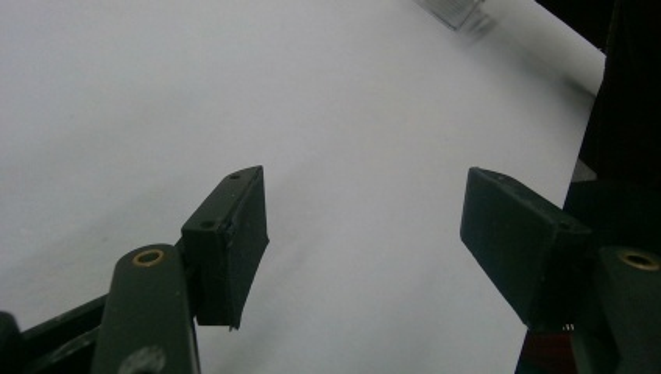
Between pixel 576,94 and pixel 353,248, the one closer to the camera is pixel 353,248.
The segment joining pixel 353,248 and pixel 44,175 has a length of 0.144 metres.
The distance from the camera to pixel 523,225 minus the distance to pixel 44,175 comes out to -0.064 metres.
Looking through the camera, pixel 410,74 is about 0.276 metres away.
